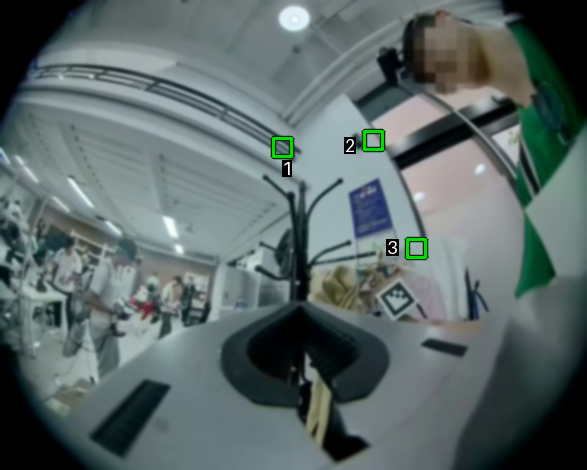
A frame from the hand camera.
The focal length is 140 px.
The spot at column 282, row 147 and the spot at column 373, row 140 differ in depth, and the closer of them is the spot at column 373, row 140.
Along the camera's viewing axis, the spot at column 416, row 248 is 567mm out.
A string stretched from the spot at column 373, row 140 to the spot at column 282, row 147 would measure 1500mm.
